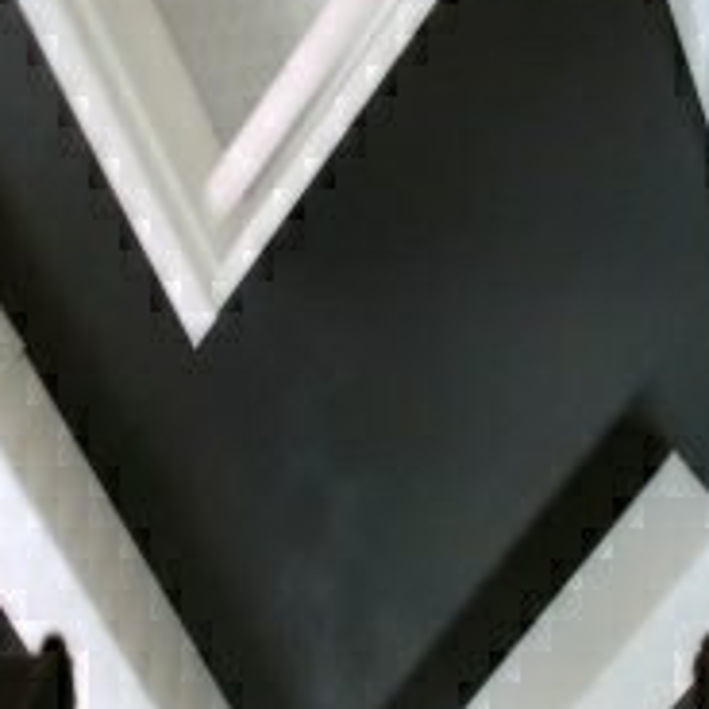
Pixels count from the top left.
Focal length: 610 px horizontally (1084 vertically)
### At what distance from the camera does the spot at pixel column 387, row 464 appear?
204 mm

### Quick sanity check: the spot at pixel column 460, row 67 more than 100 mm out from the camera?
Yes

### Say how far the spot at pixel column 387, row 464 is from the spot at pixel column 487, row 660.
56 mm

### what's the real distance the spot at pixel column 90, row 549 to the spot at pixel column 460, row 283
124 mm

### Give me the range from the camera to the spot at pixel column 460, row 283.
195 mm

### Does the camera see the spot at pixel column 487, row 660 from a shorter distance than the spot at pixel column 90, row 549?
No

